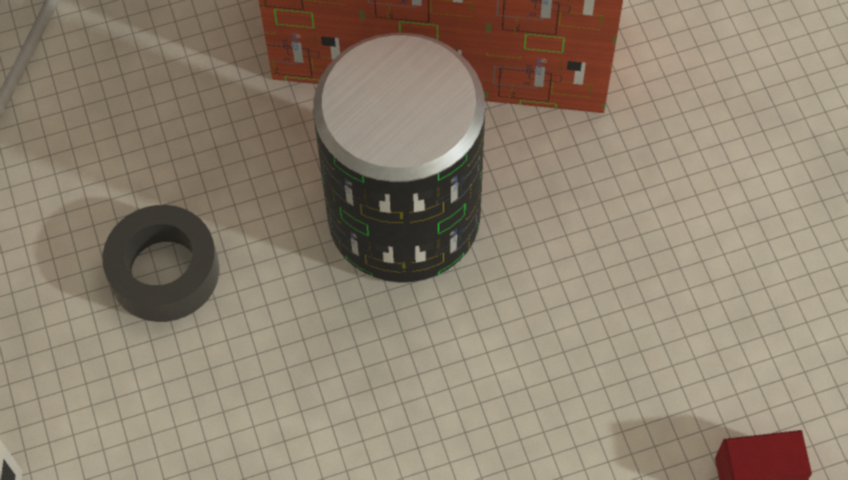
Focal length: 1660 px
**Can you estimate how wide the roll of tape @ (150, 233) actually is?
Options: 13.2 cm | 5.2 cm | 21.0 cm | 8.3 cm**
5.2 cm

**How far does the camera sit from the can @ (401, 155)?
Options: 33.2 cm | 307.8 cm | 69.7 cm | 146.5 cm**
69.7 cm

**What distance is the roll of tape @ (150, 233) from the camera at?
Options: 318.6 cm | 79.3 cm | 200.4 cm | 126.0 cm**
79.3 cm

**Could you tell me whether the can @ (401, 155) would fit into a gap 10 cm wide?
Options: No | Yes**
Yes

